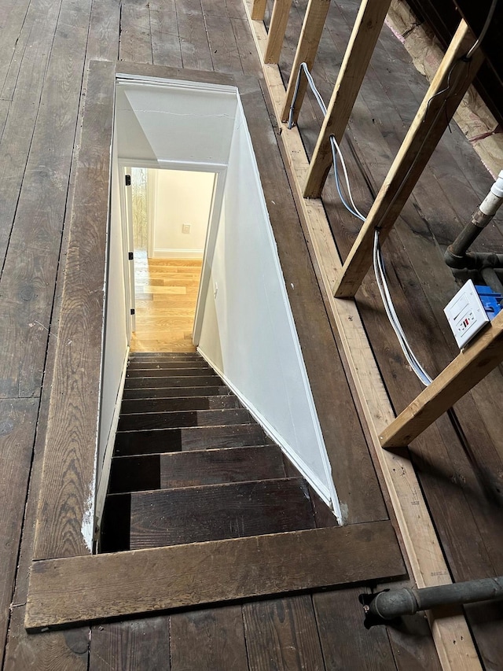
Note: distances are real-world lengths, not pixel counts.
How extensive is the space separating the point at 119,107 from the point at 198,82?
489 millimetres

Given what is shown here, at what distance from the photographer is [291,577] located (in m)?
1.14

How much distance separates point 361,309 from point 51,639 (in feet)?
4.44

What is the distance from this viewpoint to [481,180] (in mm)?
2258

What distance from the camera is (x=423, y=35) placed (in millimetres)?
2852

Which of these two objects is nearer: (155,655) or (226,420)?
(155,655)

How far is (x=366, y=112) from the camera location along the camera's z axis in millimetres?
2498

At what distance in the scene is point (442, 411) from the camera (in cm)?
117

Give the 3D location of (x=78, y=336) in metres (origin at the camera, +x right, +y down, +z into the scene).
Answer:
(-0.61, 0.00, 1.54)

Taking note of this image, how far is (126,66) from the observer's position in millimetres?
2518

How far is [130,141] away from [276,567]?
255 centimetres

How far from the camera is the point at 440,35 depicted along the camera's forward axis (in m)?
2.59

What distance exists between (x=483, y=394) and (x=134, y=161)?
2.45m

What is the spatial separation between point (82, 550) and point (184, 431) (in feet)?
2.99

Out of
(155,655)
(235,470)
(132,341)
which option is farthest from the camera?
(132,341)

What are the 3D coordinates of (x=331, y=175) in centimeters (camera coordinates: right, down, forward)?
(39, -78, 212)

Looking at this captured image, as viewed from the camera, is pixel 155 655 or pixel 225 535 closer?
pixel 155 655

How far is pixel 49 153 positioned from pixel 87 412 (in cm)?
142

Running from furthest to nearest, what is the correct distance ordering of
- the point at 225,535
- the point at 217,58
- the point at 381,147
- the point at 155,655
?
the point at 217,58 > the point at 381,147 > the point at 225,535 > the point at 155,655

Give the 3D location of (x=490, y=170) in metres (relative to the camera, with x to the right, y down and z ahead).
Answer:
(1.27, -0.88, 2.31)

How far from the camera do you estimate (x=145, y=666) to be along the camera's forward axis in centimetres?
99

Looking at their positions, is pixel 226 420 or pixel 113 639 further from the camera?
pixel 226 420

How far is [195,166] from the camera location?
2.99m
